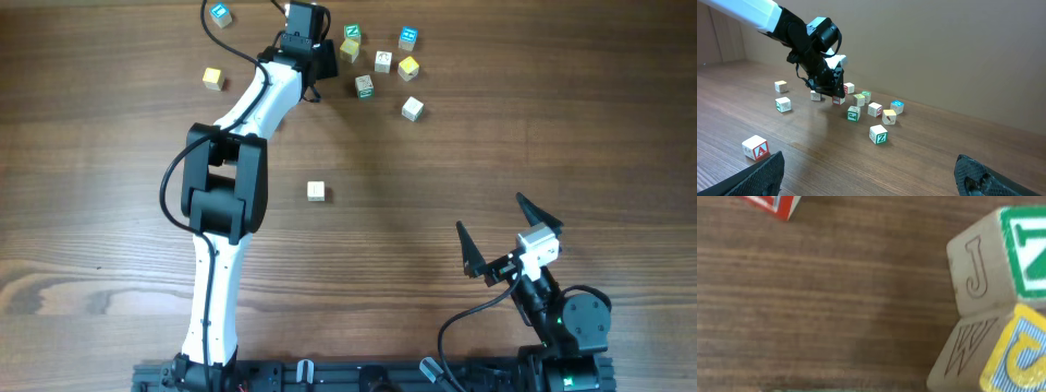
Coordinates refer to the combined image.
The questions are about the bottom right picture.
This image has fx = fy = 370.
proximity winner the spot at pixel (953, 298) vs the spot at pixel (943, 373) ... spot at pixel (943, 373)
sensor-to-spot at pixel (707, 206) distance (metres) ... 0.124
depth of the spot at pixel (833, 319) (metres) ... 0.129
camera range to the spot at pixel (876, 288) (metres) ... 0.137
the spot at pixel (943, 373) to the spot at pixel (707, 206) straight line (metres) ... 0.099
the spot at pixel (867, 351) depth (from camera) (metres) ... 0.130
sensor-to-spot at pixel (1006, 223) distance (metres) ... 0.121
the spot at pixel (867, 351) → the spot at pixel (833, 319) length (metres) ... 0.016
